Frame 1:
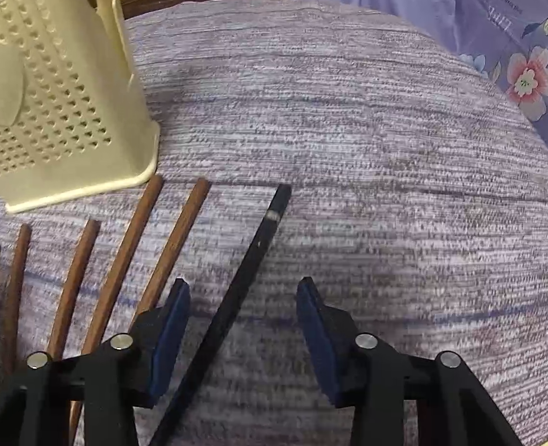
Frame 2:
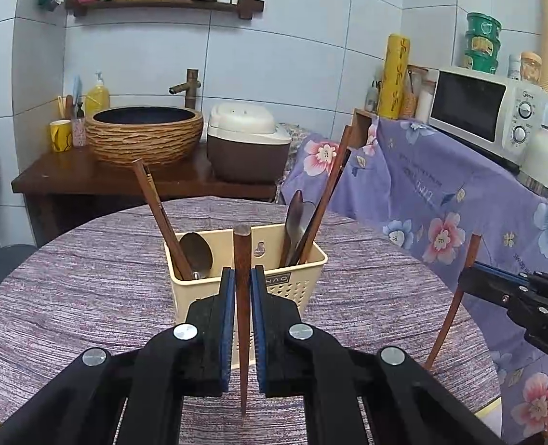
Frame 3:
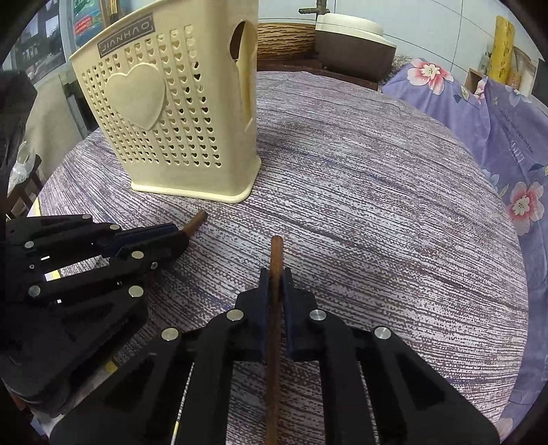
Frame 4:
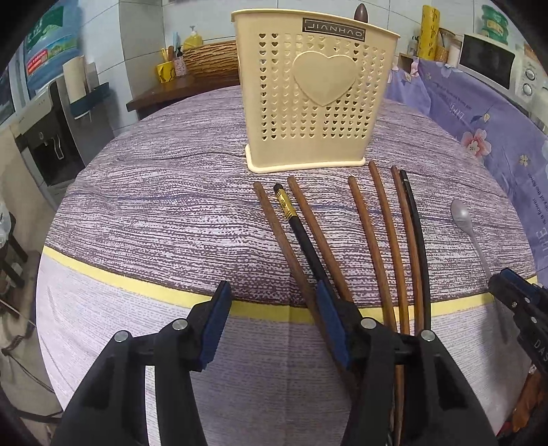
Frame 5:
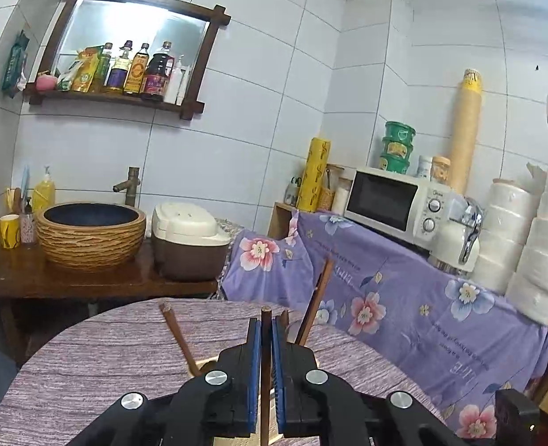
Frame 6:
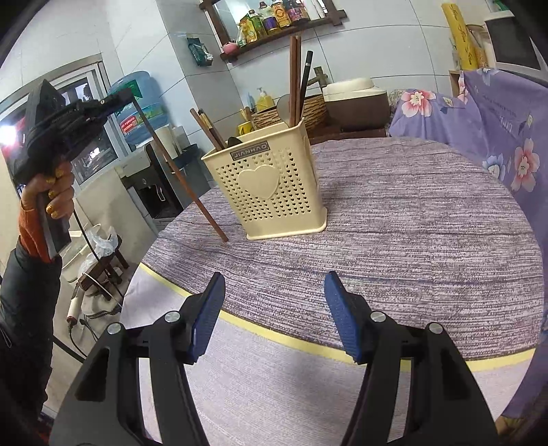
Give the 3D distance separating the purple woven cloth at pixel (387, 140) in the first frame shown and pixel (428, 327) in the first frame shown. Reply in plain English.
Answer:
Best guess: 12.1 centimetres.
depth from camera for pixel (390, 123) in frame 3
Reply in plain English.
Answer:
Approximately 25.5 centimetres.
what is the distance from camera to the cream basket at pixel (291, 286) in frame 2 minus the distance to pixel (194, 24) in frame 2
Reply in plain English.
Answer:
Depth difference is -64.3 centimetres.
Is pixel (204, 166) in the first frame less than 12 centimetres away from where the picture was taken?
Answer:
No
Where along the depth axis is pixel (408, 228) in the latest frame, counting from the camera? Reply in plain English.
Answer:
Pixel (408, 228) in the latest frame sits about 24.0 centimetres away.
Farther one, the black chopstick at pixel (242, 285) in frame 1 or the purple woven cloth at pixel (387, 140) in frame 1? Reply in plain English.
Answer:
That would be the purple woven cloth.
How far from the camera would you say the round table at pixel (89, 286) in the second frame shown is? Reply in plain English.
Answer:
36.8 centimetres, roughly.
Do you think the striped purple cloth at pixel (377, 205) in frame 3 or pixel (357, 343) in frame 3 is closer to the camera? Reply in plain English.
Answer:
Pixel (357, 343) in frame 3 is nearer.
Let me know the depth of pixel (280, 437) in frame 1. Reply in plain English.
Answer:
The camera is 9.5 centimetres from pixel (280, 437) in frame 1.
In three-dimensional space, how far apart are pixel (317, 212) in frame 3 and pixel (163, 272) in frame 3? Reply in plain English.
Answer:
I get 12.1 centimetres.
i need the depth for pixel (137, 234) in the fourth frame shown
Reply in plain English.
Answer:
Maybe 15.6 centimetres.
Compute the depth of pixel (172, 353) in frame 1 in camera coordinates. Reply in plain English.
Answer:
It's roughly 8.6 centimetres from the lens.
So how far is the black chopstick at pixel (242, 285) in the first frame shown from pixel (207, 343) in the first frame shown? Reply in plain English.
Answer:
roughly 3.1 centimetres
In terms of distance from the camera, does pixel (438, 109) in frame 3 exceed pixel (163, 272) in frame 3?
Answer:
Yes
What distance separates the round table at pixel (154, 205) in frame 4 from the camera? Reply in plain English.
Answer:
17.6 centimetres or so.
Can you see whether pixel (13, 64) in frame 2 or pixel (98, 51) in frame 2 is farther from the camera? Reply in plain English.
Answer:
Pixel (98, 51) in frame 2 is more distant.
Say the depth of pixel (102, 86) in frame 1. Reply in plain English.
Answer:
That's 11.1 centimetres.
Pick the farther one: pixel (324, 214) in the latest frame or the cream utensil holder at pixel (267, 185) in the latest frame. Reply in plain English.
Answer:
Pixel (324, 214) in the latest frame, by depth.
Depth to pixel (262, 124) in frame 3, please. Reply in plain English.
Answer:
The camera is 24.3 centimetres from pixel (262, 124) in frame 3.
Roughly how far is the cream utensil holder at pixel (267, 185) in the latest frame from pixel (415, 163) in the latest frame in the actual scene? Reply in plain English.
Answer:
About 31.7 centimetres.
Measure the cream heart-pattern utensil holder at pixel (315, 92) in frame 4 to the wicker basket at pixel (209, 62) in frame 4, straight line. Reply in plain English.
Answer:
It comes to 64.0 centimetres.
